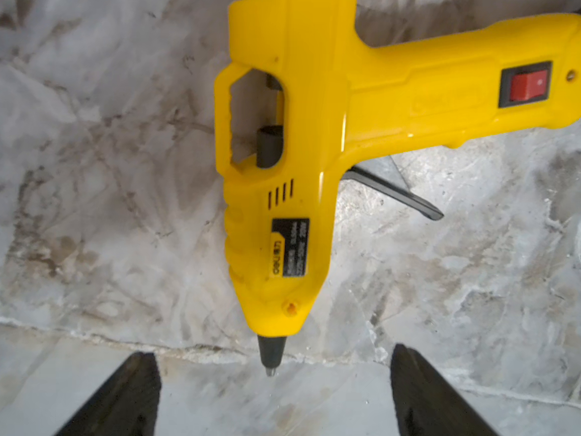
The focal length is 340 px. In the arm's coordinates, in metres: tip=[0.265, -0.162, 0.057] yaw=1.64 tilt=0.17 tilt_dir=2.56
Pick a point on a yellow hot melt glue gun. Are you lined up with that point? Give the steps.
Yellow hot melt glue gun: at (366, 103)
Spot straight below the gripper: (269, 315)
Offset right in the picture ≈ 0.028 m
Offset up in the picture ≈ 0.066 m
Picture right, in the arm's axes = (cos(yaw), sin(yaw)) = (cos(1.64), sin(1.64)) = (-0.069, 0.998)
Picture up, in the arm's axes = (-sin(yaw), cos(yaw)) = (-0.998, -0.069)
Move = offset right * picture right + offset up * picture up = 0.028 * (-0.069, 0.998) + 0.066 * (-0.998, -0.069) = (-0.068, 0.023) m
New position = tip + move = (0.265, -0.162) + (-0.068, 0.023) = (0.197, -0.139) m
Length of the move = sqrt((-0.068)^2 + 0.023^2) = 0.072 m
Lined up (within 0.02 m)? 0.072 >= 0.02, so no
